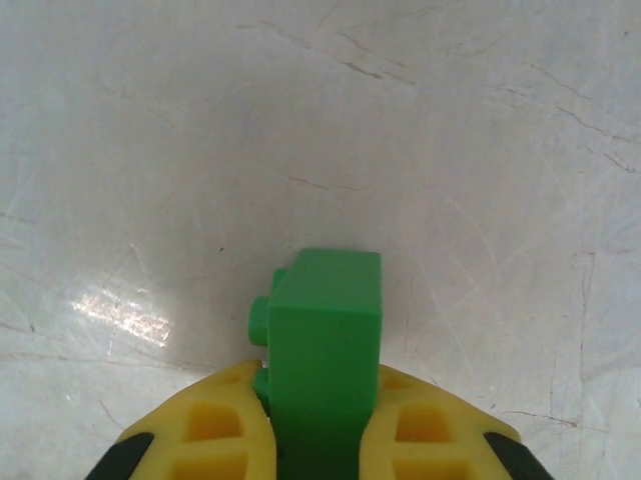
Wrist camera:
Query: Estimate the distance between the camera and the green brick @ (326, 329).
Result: It's roughly 6.5cm from the lens.
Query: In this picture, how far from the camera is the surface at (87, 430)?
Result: It's 10.0cm away.
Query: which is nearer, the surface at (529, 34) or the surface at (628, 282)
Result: The surface at (529, 34) is nearer the lens.
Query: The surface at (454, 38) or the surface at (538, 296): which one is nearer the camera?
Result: Pretty sure it's the surface at (454, 38).
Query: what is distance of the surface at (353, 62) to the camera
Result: About 8.5cm.
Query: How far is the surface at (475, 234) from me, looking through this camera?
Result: Somewhere near 10.1cm.
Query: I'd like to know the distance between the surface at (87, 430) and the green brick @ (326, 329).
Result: roughly 7.8cm
